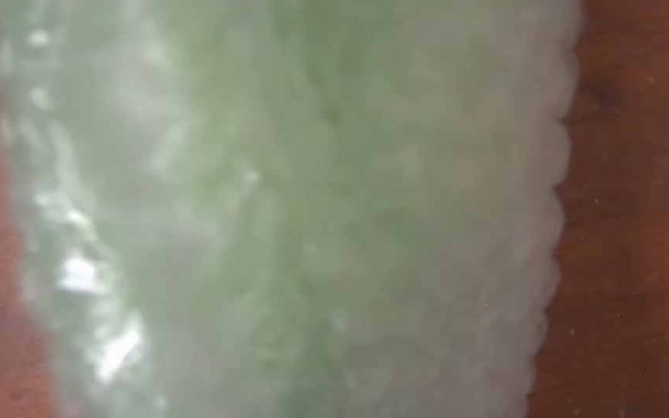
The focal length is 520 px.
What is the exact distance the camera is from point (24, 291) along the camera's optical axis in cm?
12.4

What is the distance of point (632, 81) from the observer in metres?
0.14

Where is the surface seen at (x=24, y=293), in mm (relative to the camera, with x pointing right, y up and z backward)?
(-77, -20, -124)

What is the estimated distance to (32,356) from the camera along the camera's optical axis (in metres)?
0.13

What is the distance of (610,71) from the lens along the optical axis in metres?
0.14

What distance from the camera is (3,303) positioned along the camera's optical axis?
12.5 cm

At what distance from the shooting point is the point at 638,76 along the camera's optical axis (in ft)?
0.46

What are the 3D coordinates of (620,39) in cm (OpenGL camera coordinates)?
(7.0, 3.9, -13.8)

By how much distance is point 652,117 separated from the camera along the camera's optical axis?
14.1cm

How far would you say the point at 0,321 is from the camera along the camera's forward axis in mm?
125

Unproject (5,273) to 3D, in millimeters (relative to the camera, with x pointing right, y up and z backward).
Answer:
(-83, -15, -124)

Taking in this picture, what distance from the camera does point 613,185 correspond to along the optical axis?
0.464ft
